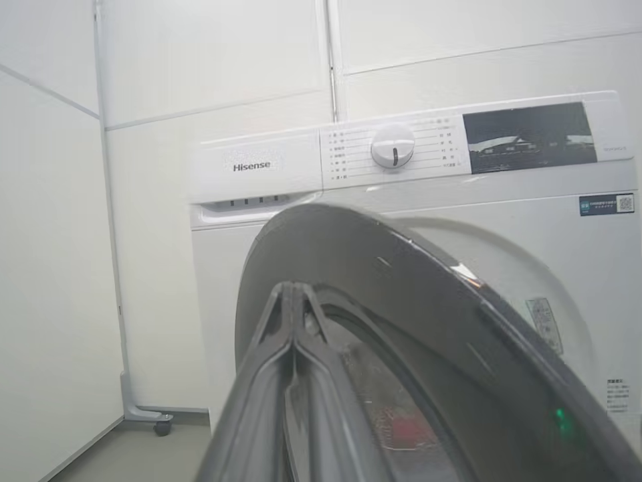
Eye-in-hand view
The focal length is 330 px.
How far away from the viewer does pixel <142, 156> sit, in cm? 92.5
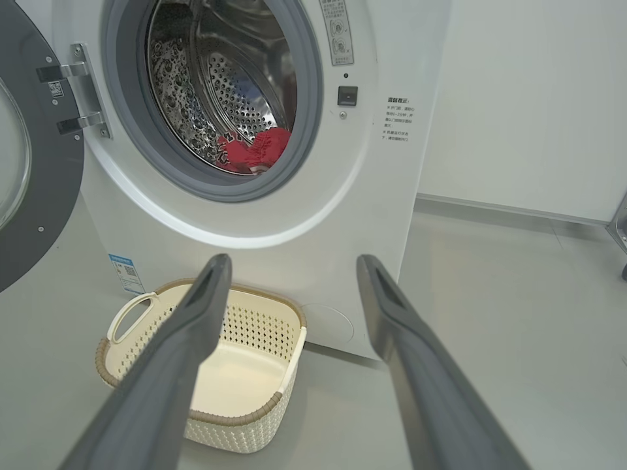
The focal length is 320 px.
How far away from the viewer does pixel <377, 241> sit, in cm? 43.7
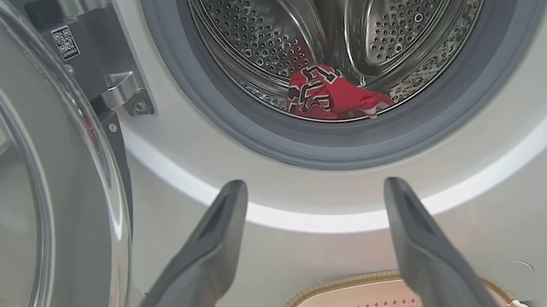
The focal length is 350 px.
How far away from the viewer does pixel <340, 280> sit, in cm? 42.3
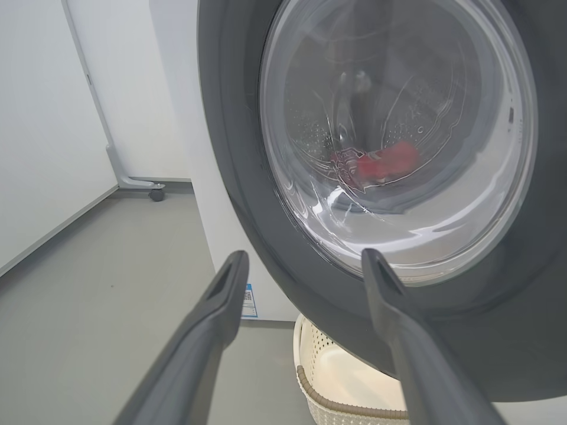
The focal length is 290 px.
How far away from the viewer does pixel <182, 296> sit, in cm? 73.3
